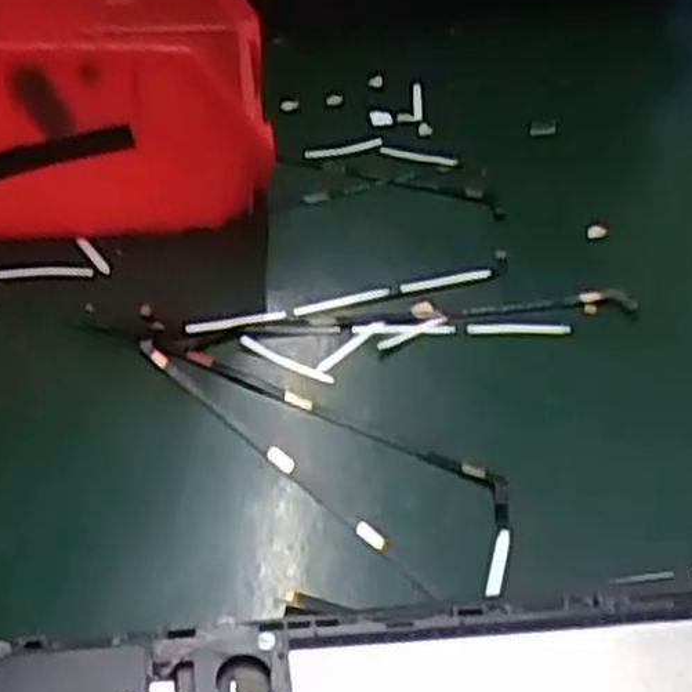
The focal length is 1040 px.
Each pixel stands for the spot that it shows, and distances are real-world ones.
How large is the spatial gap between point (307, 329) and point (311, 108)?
15.5 cm

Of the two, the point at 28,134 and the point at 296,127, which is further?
the point at 296,127

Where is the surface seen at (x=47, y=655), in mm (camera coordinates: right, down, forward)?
(-58, 60, 201)

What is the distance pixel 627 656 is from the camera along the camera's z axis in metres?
0.21

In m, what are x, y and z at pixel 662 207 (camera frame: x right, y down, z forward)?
(0.131, -0.057, 0.436)

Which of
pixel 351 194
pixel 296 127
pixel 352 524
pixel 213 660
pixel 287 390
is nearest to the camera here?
pixel 213 660

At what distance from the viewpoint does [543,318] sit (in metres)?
0.33

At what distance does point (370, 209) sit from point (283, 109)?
8.4cm

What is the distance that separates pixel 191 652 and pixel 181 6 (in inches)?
11.19

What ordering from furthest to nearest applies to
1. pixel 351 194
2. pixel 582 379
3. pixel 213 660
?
1. pixel 351 194
2. pixel 582 379
3. pixel 213 660

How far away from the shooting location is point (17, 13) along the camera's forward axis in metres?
0.40

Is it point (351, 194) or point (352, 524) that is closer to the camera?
point (352, 524)

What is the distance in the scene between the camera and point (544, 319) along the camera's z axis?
12.96 inches

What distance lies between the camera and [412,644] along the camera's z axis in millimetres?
214

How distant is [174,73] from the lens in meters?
0.31

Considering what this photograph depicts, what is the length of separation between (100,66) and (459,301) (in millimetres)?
134

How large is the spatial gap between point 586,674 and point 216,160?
20.0 centimetres

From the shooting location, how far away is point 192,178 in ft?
1.12

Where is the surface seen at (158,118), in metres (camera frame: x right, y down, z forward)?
(-0.059, -0.072, 0.325)

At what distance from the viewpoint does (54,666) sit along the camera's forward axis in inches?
7.84

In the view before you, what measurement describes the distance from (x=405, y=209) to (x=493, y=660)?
205 mm

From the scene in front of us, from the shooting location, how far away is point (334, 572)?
0.836 ft

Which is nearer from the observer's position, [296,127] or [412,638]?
[412,638]
